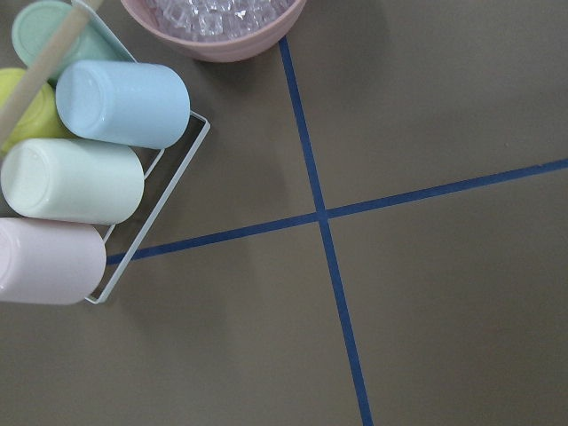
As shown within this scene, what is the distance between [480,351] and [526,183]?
180 mm

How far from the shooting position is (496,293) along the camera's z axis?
41.7 centimetres

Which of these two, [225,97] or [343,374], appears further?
[225,97]

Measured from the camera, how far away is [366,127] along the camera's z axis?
0.448 metres

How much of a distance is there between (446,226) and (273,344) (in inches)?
8.52

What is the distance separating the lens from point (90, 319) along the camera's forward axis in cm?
43.6

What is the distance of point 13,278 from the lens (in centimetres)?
28.3

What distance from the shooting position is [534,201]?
427mm

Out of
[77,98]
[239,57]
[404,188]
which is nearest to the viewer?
[77,98]

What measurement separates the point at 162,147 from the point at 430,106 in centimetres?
28.4

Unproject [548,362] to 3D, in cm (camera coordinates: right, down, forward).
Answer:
(26.1, 14.5, 40.5)

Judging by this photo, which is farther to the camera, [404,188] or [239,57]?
[404,188]

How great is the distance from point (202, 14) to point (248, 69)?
77 millimetres

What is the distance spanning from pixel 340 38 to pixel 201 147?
199 millimetres

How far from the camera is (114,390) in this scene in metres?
0.425

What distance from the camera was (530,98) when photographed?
0.443 metres

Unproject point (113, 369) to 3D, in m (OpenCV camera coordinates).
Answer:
(-0.178, 0.160, 0.428)

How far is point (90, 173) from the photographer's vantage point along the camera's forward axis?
1.027 feet

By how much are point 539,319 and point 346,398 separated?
0.682ft

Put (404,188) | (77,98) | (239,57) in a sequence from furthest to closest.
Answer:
1. (404,188)
2. (239,57)
3. (77,98)

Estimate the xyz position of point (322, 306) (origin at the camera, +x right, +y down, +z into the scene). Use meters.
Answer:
(0.039, 0.094, 0.425)

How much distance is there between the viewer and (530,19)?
1.495 feet

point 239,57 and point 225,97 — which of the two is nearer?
point 239,57
